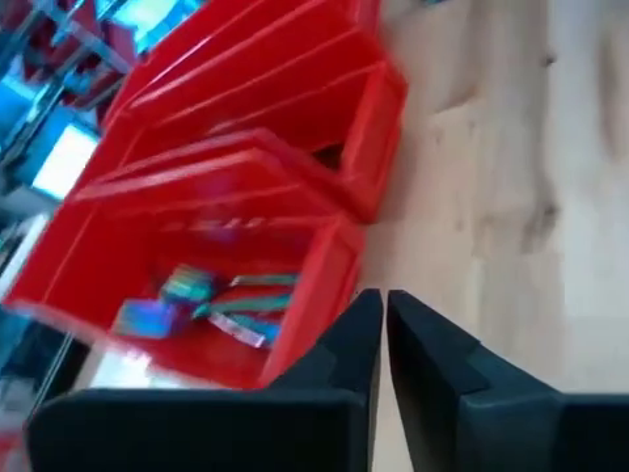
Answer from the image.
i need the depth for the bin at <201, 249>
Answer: 358 mm
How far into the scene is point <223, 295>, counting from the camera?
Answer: 346 mm
